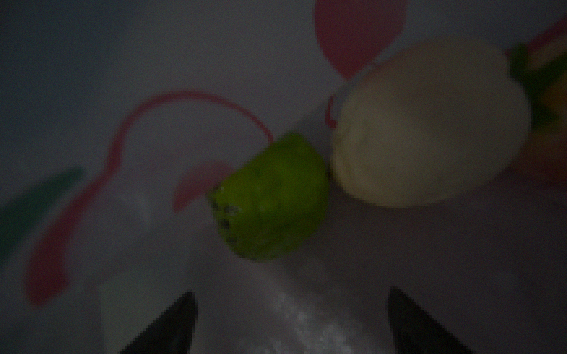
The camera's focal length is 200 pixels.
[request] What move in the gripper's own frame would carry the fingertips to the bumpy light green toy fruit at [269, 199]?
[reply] Left 0.3 in, then up 1.6 in, then forward 0.7 in.
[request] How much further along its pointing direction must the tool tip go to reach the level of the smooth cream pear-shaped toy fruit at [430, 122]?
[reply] Approx. 0.6 in.
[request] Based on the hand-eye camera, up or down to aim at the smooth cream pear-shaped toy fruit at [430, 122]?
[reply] Up.
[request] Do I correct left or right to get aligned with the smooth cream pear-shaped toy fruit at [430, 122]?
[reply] Right.
